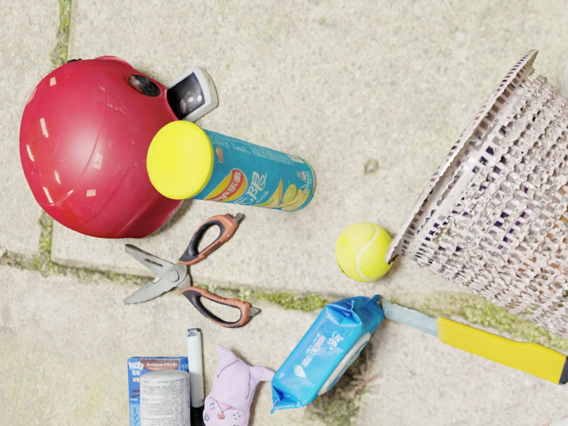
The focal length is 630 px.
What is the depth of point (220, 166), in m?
0.63
